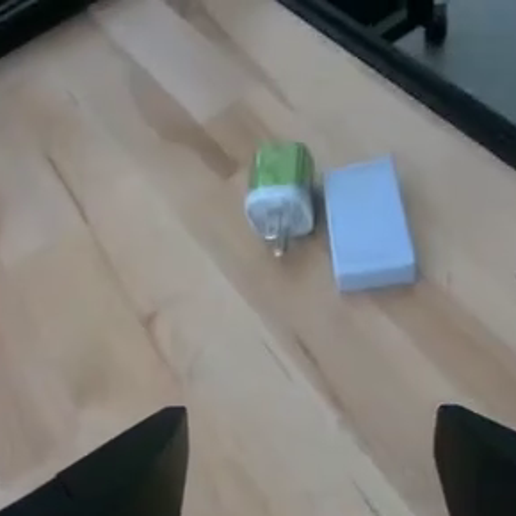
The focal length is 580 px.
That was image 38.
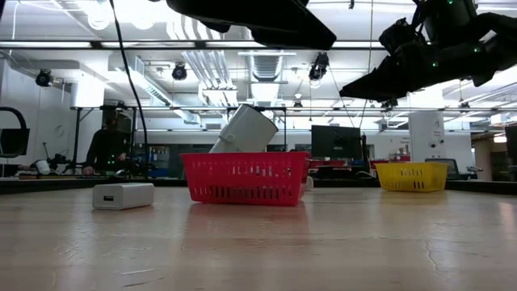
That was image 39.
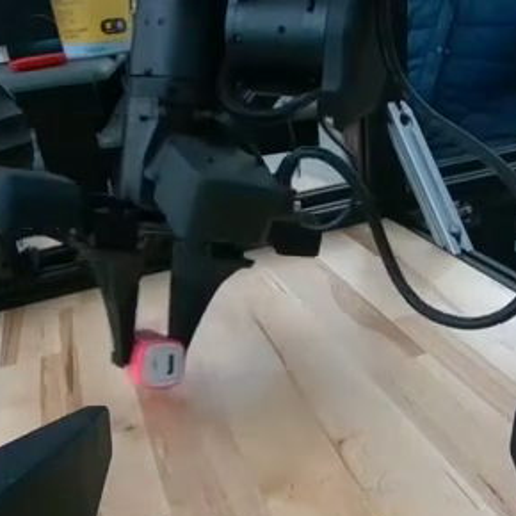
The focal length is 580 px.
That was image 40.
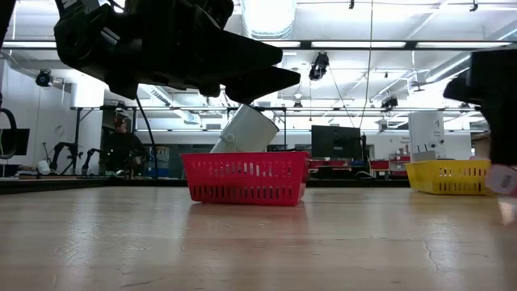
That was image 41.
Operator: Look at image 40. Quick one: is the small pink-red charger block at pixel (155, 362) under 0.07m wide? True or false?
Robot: true
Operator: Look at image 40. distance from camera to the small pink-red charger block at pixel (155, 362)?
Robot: Along the camera's viewing axis, the small pink-red charger block at pixel (155, 362) is 0.335m out.
